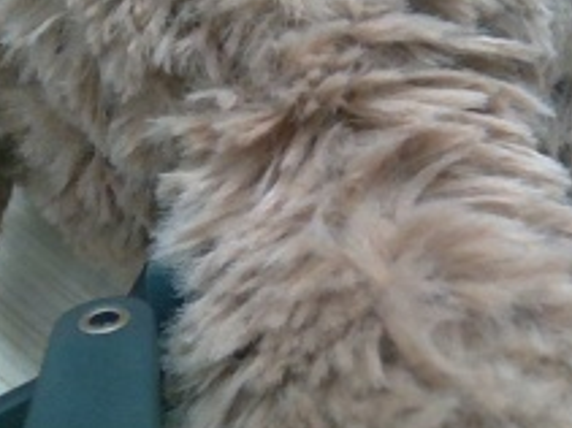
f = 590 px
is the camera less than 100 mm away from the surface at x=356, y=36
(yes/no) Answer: yes
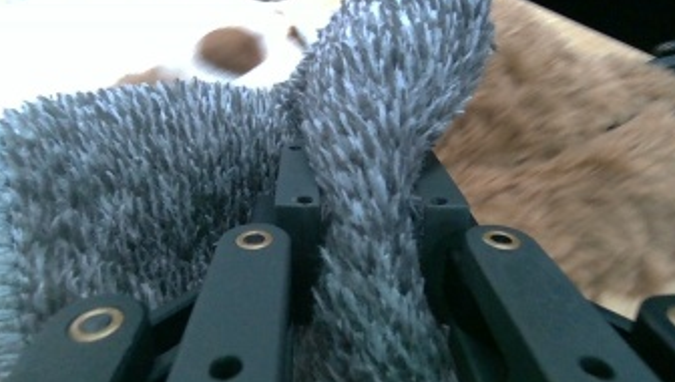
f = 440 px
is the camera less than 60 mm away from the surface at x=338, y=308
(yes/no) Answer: no
